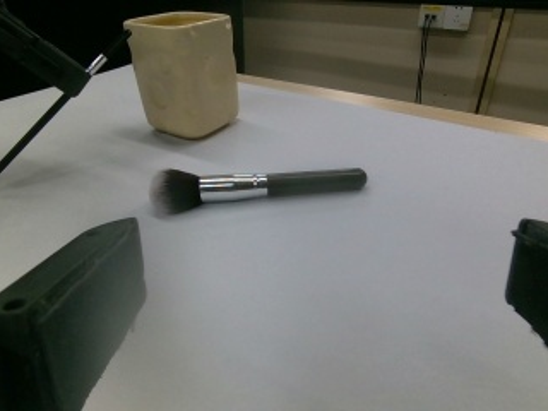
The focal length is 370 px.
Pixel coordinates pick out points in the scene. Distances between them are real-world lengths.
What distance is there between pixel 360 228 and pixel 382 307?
68 mm

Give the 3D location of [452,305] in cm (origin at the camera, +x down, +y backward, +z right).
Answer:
(5.4, -19.7, 9.7)

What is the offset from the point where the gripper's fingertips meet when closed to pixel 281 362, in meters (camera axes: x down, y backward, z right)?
(0.068, -0.065, -0.010)

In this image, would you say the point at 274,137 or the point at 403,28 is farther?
the point at 403,28

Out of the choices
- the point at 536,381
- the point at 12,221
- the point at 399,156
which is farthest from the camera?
the point at 399,156

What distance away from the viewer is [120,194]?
309 mm

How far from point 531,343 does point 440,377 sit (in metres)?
0.052

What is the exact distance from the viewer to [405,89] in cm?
144.7

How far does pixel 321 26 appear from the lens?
4.931 ft

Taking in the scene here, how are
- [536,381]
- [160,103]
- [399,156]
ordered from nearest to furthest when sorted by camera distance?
[536,381] < [399,156] < [160,103]

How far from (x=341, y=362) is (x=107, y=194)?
231 mm

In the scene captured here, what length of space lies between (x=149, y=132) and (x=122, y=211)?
149 millimetres

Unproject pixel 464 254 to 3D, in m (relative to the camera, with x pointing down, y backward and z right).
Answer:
(0.031, -0.229, 0.120)

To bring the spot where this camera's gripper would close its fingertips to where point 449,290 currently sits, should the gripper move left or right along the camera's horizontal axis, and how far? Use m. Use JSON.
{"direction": "right", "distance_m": 0.085}

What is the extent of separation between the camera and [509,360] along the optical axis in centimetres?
16.8

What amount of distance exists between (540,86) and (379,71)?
0.561 metres

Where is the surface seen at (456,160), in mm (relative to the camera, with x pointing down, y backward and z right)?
(-41, -327, 164)

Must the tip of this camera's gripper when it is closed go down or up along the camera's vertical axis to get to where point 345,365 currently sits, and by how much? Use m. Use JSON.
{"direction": "down", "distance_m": 0.069}

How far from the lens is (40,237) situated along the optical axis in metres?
0.267

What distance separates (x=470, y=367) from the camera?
0.167m

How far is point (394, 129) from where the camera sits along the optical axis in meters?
0.389

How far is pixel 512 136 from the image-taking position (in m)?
0.362

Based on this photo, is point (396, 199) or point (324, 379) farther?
point (396, 199)

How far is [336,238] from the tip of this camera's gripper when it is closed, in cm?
14.0

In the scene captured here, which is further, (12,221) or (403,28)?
(403,28)

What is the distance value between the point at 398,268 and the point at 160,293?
14.1 centimetres

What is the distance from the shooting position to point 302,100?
1.557 ft
